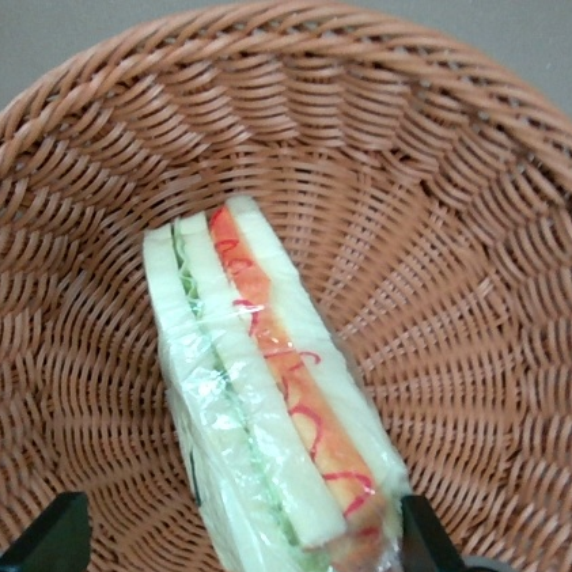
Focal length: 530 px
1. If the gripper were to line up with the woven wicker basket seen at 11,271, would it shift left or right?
Left, that's it.
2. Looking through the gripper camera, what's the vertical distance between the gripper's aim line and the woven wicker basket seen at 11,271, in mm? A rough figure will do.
Target offset 69 millimetres up.
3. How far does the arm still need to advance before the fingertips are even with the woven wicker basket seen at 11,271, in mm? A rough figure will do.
About 59 millimetres along the axis.
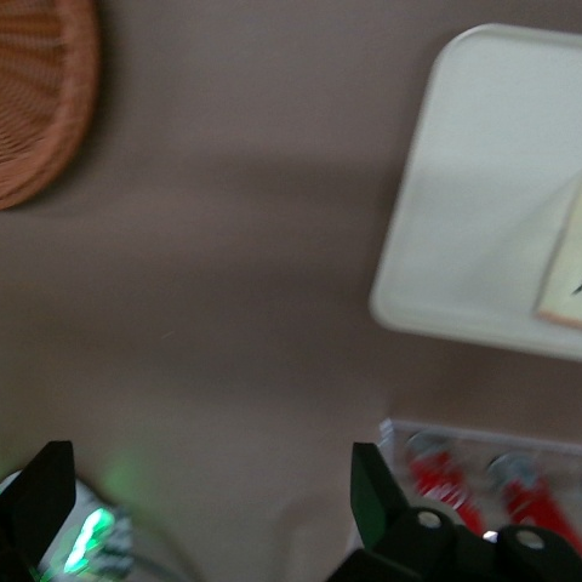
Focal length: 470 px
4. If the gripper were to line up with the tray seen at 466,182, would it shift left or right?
Right, that's it.
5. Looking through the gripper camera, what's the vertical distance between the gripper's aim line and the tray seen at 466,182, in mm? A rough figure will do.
Target offset 110 millimetres up.
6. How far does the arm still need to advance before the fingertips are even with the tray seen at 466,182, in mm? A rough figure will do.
About 261 millimetres along the axis.
